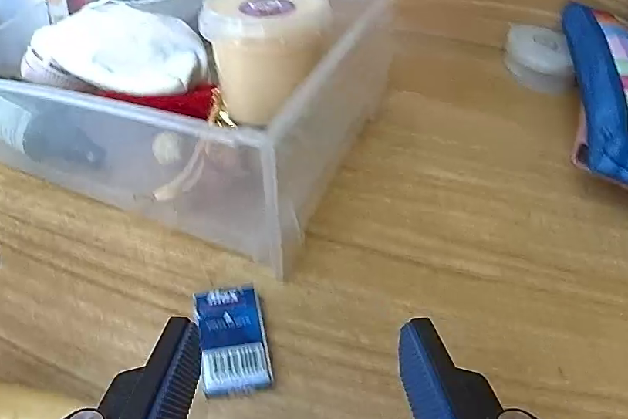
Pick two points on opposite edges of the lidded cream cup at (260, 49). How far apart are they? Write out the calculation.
Actual span ≈ 6.4 cm
Edge pixels: (215, 64), (335, 25)
Span in pixels = √((335 − 215)² + (64 − 25)²) = 126 px
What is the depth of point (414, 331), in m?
0.108
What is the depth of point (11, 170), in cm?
27.7
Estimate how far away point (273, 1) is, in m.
0.233
